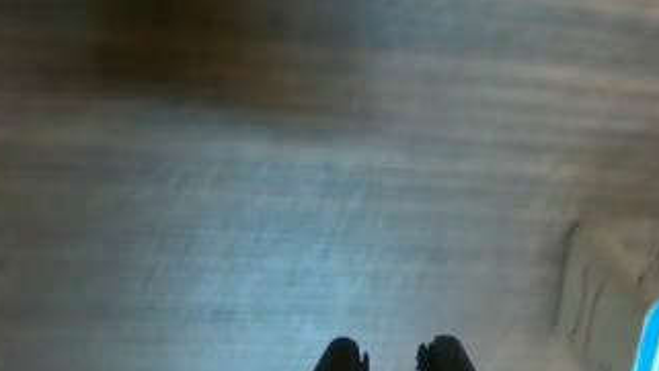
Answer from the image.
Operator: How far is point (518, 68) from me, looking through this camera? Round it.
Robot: 5 inches
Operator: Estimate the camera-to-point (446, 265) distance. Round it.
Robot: 5 inches
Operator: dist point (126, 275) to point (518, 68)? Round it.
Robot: 3 inches
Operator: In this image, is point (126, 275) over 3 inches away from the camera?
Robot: yep
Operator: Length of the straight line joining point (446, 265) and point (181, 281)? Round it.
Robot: 2 inches
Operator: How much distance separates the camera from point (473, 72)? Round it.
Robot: 5 inches
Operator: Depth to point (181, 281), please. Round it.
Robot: 5 inches
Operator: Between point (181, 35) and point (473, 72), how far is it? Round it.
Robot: 2 inches
